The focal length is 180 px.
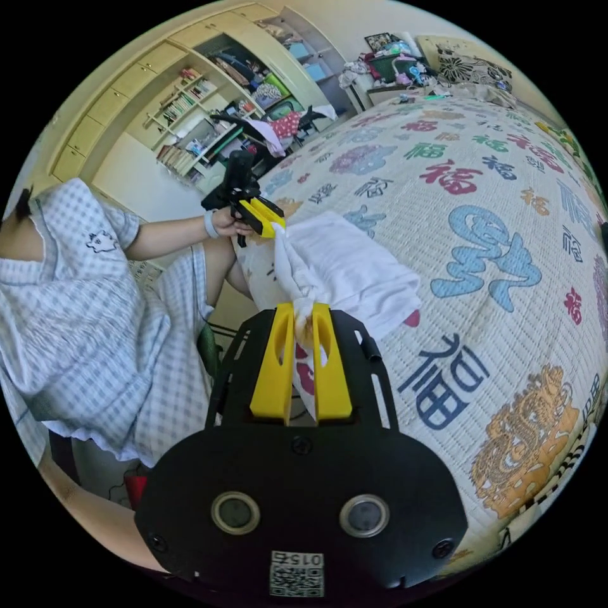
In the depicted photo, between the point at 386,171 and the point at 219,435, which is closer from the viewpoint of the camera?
the point at 219,435

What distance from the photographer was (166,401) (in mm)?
177

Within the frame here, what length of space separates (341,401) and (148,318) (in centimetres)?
32.0

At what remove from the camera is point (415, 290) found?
0.17m

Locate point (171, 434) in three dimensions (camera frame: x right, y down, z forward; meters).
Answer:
(-0.167, 0.156, 0.150)

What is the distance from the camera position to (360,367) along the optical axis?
74mm

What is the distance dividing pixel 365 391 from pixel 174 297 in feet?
1.30

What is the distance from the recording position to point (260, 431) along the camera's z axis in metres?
0.05

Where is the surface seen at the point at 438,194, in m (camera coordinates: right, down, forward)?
(0.195, -0.166, 0.182)

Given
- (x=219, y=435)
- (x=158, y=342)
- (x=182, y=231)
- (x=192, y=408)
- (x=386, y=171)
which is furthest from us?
(x=182, y=231)

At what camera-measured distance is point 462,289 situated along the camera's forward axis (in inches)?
5.46

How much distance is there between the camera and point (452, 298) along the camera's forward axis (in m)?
0.14

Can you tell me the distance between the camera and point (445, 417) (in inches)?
4.24

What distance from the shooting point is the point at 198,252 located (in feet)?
1.28

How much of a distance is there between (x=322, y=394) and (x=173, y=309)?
1.184ft

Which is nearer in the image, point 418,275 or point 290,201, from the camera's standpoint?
point 418,275

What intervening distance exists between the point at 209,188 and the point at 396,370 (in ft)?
7.50

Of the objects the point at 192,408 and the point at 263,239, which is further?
the point at 263,239

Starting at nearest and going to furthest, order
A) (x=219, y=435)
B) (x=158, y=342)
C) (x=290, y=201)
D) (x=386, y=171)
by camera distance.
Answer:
(x=219, y=435) → (x=158, y=342) → (x=386, y=171) → (x=290, y=201)

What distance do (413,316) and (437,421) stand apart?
104mm

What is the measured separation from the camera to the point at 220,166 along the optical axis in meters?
1.43

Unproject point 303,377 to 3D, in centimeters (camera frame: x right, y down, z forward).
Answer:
(-0.2, 8.2, 20.5)

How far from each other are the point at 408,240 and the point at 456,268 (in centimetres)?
7.0
